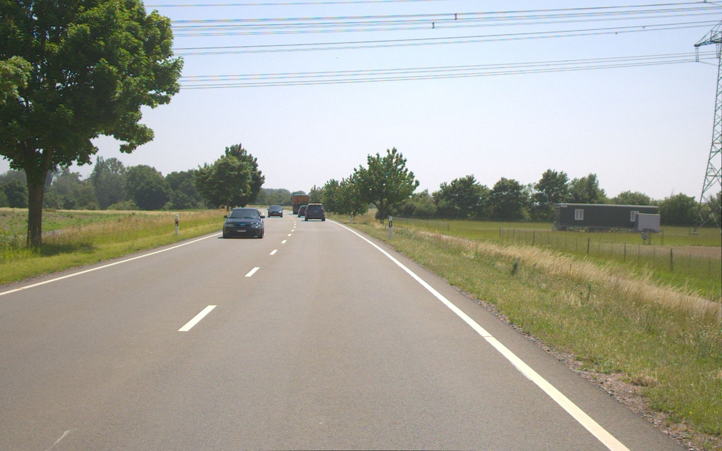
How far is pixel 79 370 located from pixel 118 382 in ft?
2.75

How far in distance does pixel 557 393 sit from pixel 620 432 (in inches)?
72.2

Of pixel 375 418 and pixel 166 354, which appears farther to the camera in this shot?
pixel 166 354

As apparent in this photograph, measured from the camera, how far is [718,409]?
1006cm

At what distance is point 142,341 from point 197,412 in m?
4.83

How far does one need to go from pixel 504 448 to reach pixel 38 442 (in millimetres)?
2934

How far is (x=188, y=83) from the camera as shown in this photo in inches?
1636

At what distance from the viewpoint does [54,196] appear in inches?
1590

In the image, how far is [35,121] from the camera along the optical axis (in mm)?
37123

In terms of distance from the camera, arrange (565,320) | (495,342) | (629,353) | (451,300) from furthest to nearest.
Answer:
(451,300)
(565,320)
(495,342)
(629,353)

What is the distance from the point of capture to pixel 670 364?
12.7m

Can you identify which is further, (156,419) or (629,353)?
(629,353)

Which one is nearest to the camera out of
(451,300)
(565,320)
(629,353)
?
(629,353)

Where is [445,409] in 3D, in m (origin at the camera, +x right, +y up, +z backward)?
(0.64, -1.39, -9.53)

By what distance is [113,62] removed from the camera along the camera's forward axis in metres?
36.8

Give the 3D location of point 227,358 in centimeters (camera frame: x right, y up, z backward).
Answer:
(-128, -133, -1255)

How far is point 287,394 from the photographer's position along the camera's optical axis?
10.2m

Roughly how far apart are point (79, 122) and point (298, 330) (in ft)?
77.0

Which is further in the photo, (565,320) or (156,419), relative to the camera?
(565,320)

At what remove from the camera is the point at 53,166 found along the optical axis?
1571 inches

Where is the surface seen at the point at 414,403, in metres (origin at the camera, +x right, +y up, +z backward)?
(0.43, -1.39, -9.83)

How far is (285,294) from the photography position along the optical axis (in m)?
21.5

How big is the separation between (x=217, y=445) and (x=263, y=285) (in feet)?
50.7
